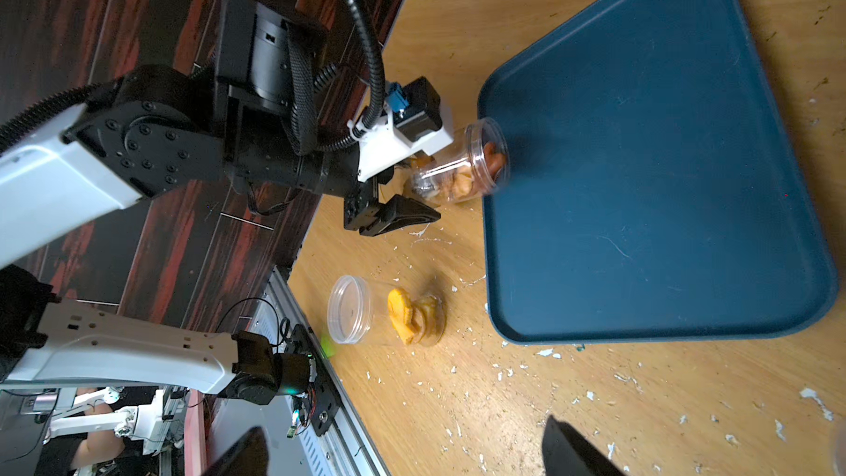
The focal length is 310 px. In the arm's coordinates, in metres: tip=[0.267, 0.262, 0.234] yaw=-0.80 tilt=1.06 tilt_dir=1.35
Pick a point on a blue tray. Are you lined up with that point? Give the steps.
Blue tray: at (654, 234)
Spot straight below the gripper: (604, 410)
Gap right in the picture ≈ 0.059 m
Gap up in the picture ≈ 0.121 m
Picture right, in the arm's axes = (cos(yaw), sin(yaw)) = (cos(-0.80), sin(-0.80)) = (0.697, -0.717)
Picture up, in the arm's axes = (-sin(yaw), cos(yaw)) = (0.717, 0.697)
Move = gap right × picture right + gap up × picture up = 0.059 × (0.697, -0.717) + 0.121 × (0.717, 0.697) = (0.128, 0.042) m
Target = tip + move = (0.267, 0.262) + (0.128, 0.042) = (0.395, 0.304) m
Length of the move = √(0.128² + 0.042²) = 0.135 m
Lined up (within 0.02 m)? 0.135 ≥ 0.02, so no
